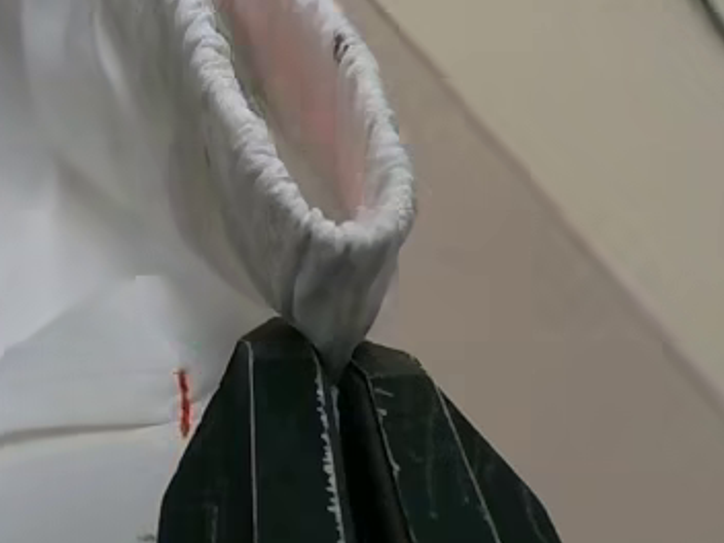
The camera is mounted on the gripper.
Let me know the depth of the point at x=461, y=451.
approx. 7.0 cm
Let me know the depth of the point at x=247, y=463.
approx. 6.5 cm
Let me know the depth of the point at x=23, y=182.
approx. 22.3 cm
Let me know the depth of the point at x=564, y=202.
approx. 36.0 cm
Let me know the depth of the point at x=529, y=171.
approx. 35.7 cm
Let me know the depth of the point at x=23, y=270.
approx. 19.0 cm
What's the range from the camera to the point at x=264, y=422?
approx. 6.8 cm
